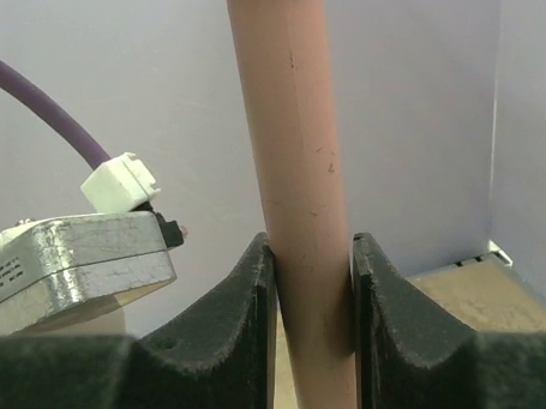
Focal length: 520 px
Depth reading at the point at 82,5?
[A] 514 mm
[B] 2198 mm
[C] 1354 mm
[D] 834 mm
A
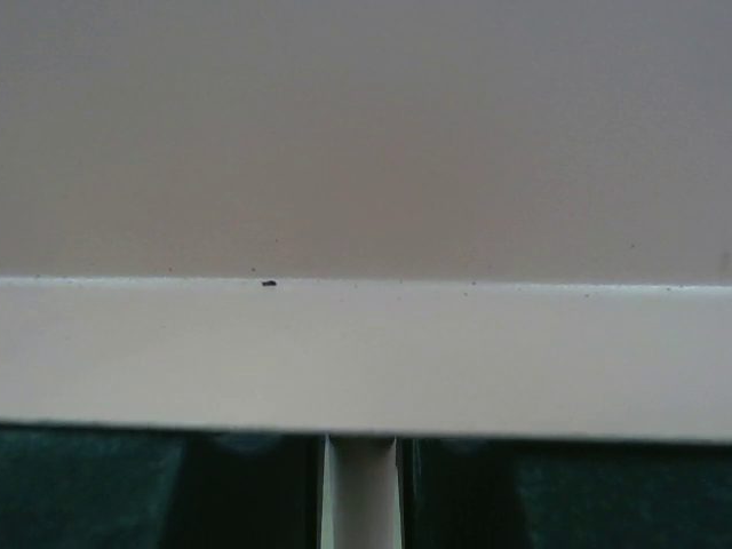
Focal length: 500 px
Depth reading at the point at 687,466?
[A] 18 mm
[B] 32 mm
B
